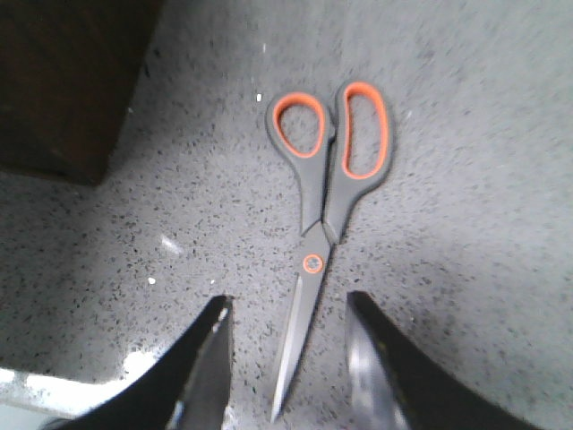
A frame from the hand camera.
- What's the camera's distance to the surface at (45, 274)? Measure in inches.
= 9.8
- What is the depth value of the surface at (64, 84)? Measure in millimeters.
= 211
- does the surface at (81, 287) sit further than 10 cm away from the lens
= yes
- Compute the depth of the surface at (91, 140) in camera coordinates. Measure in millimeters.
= 244
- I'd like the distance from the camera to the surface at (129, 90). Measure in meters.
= 0.275
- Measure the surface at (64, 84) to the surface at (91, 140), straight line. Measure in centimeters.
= 4.0
